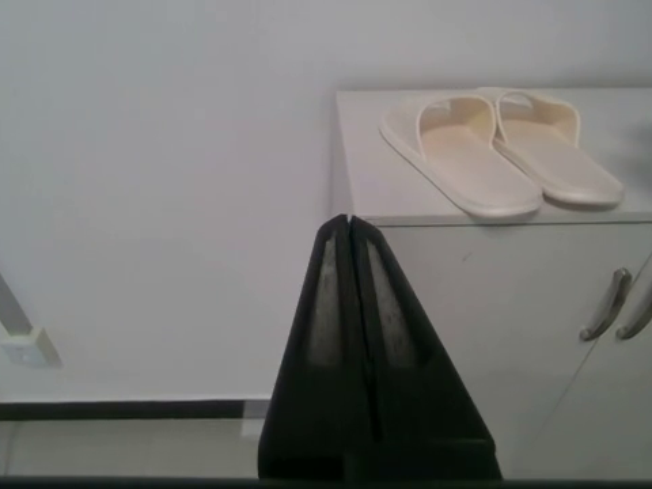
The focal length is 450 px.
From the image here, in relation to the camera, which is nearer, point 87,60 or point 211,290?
point 87,60

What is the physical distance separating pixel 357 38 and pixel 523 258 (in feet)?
0.95

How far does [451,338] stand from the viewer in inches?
14.94

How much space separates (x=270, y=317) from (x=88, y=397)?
0.41 meters

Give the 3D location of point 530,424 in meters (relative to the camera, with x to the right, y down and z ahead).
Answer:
(0.223, 0.198, 0.485)

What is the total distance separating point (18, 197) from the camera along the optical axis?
543mm

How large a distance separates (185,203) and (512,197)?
40.9 cm

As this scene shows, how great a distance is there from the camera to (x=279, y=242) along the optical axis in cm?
61.2

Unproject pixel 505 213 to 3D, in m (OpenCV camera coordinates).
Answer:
(0.116, -0.020, 0.289)

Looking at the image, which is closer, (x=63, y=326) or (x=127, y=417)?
(x=63, y=326)

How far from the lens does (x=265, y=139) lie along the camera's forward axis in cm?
52.3

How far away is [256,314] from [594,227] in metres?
0.50

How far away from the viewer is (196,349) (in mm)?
743

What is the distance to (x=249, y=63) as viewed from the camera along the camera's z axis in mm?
470

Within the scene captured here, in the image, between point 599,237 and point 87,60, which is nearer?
point 599,237

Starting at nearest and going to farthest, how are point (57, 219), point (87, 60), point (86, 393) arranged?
point (87, 60) < point (57, 219) < point (86, 393)

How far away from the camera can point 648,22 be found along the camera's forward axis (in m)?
0.48

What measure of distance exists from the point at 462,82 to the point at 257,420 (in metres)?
0.69

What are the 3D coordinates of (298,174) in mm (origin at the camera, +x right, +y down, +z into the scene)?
(-36, -87, 552)

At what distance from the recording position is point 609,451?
538 mm

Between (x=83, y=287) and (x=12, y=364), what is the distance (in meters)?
0.25

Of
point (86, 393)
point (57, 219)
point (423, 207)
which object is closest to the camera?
point (423, 207)

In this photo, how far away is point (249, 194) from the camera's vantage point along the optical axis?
0.57 metres
